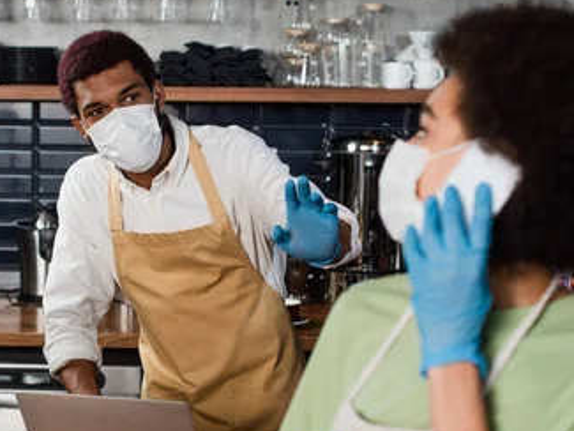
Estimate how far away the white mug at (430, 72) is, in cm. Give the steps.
Opposite edges: (428, 59), (428, 90)
Real span across the line of sight ≈ 12.2 cm
Span in pixels = 90 − 59 = 31 px
Focal length ≈ 1380 px
Depth = focal length × real span / span in pixels = 1380 × 12.2 / 31 = 543.1 cm
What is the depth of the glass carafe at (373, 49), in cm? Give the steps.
Opposite edges: (371, 2), (371, 87)
Real span across the line of sight ≈ 33.4 cm
Span in pixels = 87 − 2 = 85 px
Depth = focal length × real span / span in pixels = 1380 × 33.4 / 85 = 542.3 cm
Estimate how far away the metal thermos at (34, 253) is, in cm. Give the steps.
Opposite edges: (39, 210), (39, 304)
Real span across the line of sight ≈ 35.1 cm
Span in pixels = 304 − 210 = 94 px
Depth = focal length × real span / span in pixels = 1380 × 35.1 / 94 = 515.3 cm
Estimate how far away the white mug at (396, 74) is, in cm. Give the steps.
Opposite edges: (380, 74), (413, 74)
Real span across the line of sight ≈ 13.0 cm
Span in pixels = 413 − 380 = 33 px
Depth = focal length × real span / span in pixels = 1380 × 13.0 / 33 = 543.6 cm
